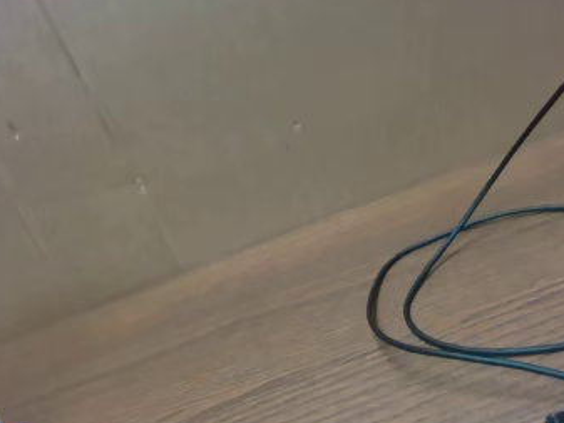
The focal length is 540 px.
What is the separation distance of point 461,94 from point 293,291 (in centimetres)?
28.5

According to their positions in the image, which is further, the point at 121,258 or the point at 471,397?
the point at 121,258

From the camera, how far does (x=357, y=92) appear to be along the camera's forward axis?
1.954ft

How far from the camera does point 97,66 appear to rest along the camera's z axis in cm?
58.4

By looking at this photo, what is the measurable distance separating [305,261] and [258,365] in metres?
0.154

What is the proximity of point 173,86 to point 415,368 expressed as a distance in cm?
39.3

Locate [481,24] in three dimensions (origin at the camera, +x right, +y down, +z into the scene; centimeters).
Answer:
(20.7, -19.4, 57.1)

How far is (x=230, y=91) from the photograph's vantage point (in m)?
0.594

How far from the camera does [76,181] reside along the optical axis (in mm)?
628

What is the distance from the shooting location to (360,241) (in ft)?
1.831

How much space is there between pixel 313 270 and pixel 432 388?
0.218 meters

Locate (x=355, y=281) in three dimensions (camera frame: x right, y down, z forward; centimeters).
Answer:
(6.7, 6.4, 49.0)

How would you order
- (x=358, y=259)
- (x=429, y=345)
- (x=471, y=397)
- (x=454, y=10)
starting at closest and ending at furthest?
(x=471, y=397), (x=429, y=345), (x=358, y=259), (x=454, y=10)

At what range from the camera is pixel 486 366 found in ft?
1.111

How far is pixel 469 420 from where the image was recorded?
12.07 inches

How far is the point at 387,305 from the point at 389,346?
5.2 centimetres

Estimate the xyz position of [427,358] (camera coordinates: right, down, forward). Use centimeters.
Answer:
(9.9, 10.1, 36.5)

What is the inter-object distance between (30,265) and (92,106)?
21.8 cm

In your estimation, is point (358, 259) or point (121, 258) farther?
point (121, 258)

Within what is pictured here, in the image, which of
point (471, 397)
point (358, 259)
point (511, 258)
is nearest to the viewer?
point (471, 397)

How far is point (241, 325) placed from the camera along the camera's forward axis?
1.646ft

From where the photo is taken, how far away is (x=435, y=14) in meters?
0.567

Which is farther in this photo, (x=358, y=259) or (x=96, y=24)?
(x=96, y=24)
